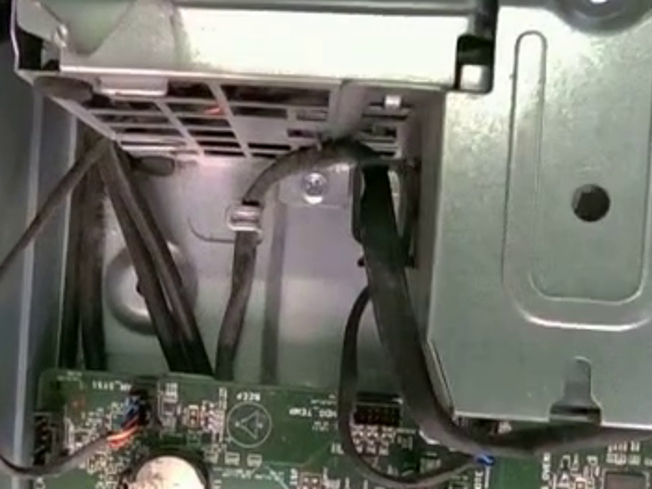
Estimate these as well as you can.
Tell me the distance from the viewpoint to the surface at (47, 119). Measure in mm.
Around 196 mm.
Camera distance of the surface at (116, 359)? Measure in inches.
8.5 in, roughly.
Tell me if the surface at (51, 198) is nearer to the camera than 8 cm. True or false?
False
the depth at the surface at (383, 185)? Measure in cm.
It's about 14.0 cm away.
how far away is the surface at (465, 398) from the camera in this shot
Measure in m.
0.119 m, roughly.
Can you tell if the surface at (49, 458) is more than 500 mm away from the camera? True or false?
False
